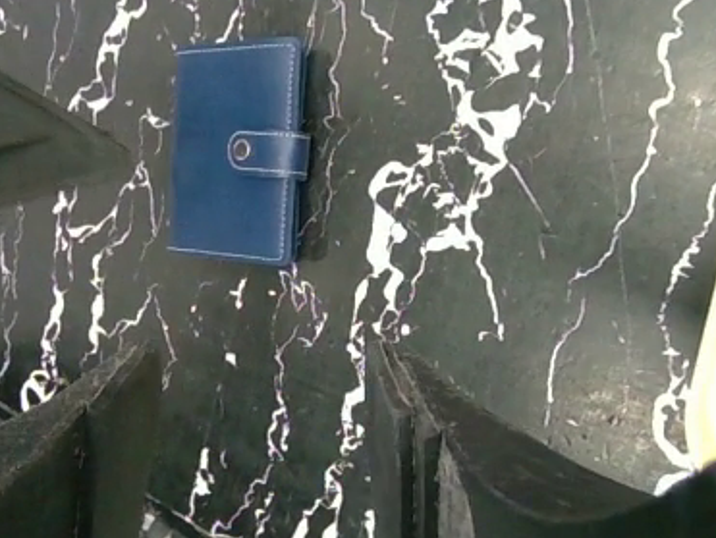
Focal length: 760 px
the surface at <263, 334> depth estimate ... 37.6 cm
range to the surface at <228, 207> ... 35.9 cm
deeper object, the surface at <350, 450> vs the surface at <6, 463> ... The surface at <350, 450>
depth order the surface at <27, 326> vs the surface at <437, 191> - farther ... The surface at <27, 326>
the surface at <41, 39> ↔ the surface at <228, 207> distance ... 18.3 cm
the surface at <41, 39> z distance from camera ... 43.7 cm
